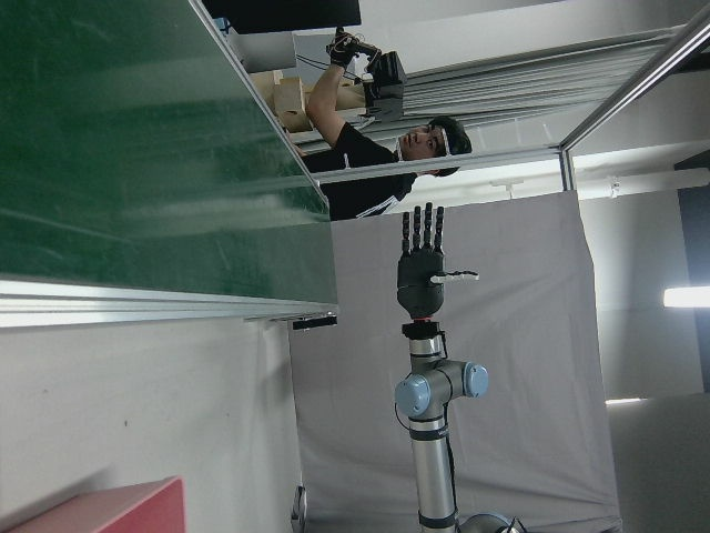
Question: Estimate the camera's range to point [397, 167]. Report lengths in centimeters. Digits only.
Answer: 161.3

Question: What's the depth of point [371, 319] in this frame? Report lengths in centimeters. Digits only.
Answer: 157.6

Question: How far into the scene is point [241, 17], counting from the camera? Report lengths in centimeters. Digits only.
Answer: 116.5

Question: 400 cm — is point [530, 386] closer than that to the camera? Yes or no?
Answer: Yes.

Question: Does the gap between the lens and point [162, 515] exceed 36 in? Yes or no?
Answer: No.

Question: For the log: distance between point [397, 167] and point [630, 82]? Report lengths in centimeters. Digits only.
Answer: 69.0

